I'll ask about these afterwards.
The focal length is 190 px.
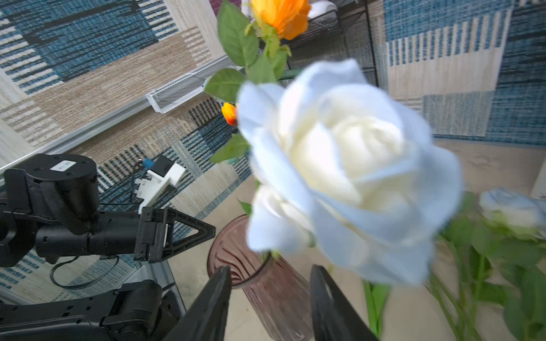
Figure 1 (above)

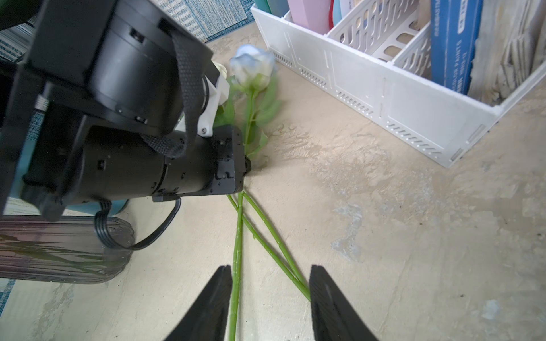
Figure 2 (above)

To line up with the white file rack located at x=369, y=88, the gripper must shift right.
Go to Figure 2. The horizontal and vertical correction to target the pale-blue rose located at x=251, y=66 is 3.2cm to the left and 8.8cm up.
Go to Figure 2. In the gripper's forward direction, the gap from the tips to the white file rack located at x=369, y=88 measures 16.6cm.
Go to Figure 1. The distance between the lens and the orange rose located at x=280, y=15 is 19.3cm.
